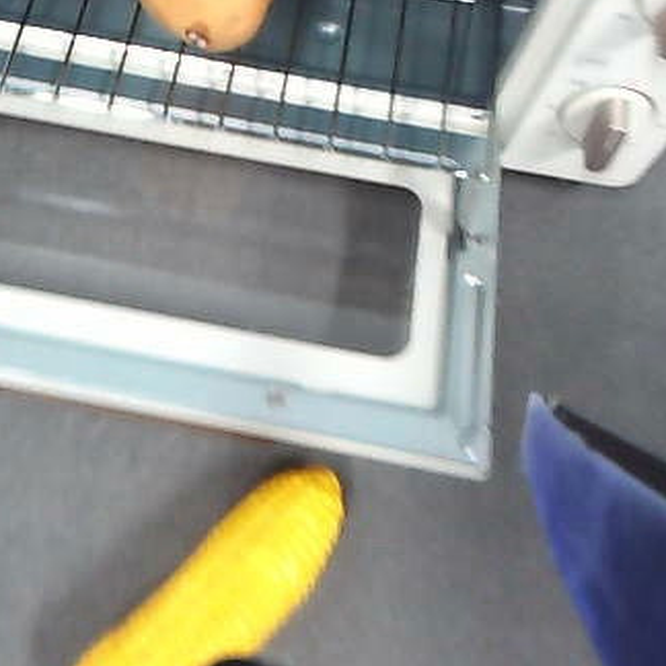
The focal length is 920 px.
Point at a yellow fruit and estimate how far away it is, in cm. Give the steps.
Position in the image: (218, 601)
Endpoints: (172, 573), (251, 655)
Span in the image = sqrt((251 - 172)**2 + (655 - 573)**2) = 114 px
Physical span ~ 3.9 cm
Distance from the camera = focal length * physical span / span in the image = 920 * 3.9 / 114 = 31.5 cm
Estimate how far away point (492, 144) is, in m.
0.429
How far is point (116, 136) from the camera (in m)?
0.471
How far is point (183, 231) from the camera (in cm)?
44.8
